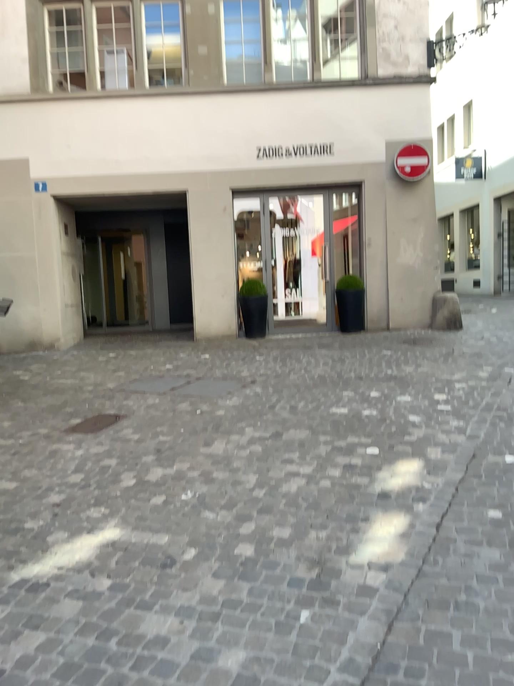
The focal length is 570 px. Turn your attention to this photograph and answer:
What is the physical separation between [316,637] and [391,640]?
261 mm

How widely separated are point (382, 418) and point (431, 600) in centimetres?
235

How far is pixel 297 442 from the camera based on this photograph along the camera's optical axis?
4078mm

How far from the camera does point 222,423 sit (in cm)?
462

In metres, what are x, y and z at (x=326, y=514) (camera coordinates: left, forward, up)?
(-0.36, 2.96, -0.90)

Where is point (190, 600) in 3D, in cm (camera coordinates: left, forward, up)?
(27, 231, -105)

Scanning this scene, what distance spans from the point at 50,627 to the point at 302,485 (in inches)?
62.1

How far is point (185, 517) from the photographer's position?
3031 mm

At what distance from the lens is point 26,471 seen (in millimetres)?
3820

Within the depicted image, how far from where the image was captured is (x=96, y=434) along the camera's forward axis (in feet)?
14.8

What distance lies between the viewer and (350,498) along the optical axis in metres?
3.13

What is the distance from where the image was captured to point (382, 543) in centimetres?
264

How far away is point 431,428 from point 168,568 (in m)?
2.34

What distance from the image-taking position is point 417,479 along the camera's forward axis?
131 inches

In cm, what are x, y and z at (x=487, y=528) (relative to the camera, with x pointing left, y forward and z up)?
(-108, 270, -88)

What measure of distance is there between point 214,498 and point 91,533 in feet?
2.26

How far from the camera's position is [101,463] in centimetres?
387
